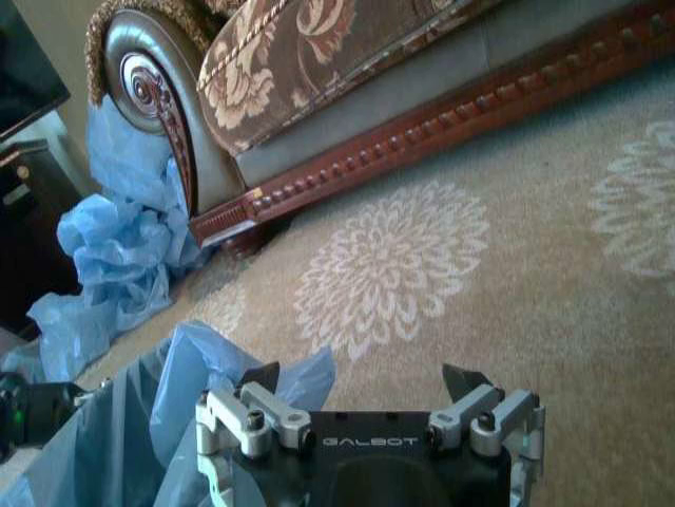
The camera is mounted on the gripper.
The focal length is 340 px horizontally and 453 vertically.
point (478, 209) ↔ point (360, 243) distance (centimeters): 27.7
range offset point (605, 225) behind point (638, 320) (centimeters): 11.1
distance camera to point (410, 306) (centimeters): 61.5
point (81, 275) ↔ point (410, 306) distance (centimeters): 116.3
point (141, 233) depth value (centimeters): 123.5
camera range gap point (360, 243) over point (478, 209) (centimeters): 14.2
